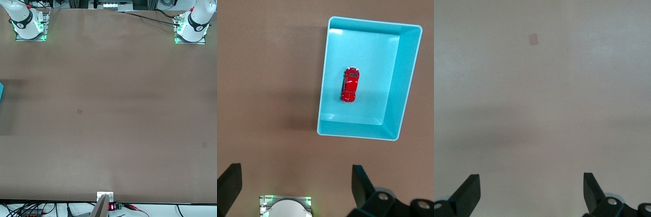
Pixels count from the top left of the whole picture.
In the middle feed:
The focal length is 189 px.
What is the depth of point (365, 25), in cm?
50.5
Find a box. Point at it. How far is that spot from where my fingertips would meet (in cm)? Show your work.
Where the fingertips would meet: pixel (298, 169), depth: about 16.4 cm
Box: pixel (407, 81), depth: about 51.3 cm
Ahead = object depth - fingertip depth = 51.3 - 16.4 = 34.9 cm
Right of the fingertips: about 27.5 cm
Down from the fingertips: about -11.5 cm
Straight-line distance = sqrt(ahead^2 + right^2 + down^2) = sqrt(34.9^2 + 27.5^2 + (-11.5)^2) = 45.9 cm
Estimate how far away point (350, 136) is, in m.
0.543
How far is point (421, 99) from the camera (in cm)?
61.8
